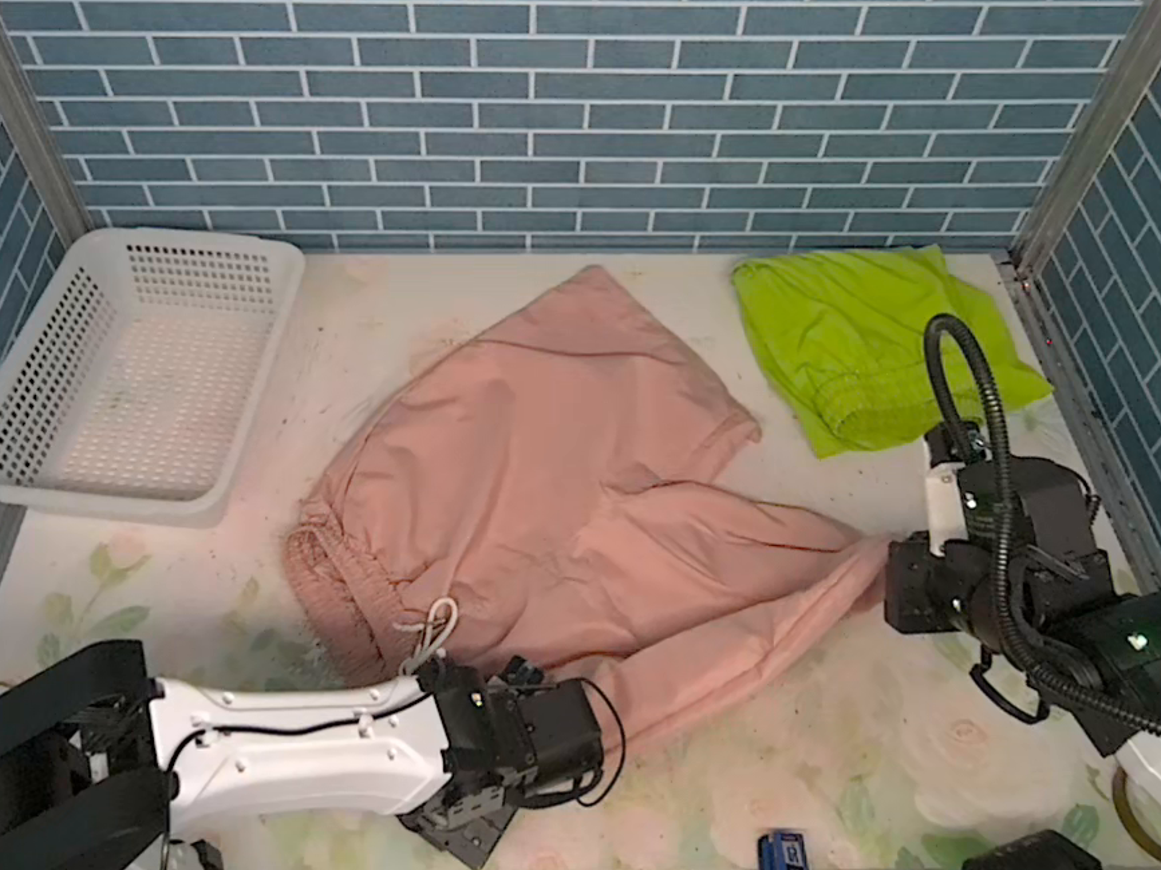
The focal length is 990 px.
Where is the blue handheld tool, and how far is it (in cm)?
(785, 862), 76.6 cm
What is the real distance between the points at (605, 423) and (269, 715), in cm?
60.1
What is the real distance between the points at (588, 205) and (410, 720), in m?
0.789
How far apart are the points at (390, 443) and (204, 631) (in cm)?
25.6
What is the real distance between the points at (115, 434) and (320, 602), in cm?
32.2
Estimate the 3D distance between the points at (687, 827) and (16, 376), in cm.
77.7
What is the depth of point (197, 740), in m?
0.464
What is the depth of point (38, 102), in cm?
111.1
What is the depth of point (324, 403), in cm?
110.7
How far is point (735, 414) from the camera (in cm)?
106.5
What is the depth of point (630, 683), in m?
0.814
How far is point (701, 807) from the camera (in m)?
0.828
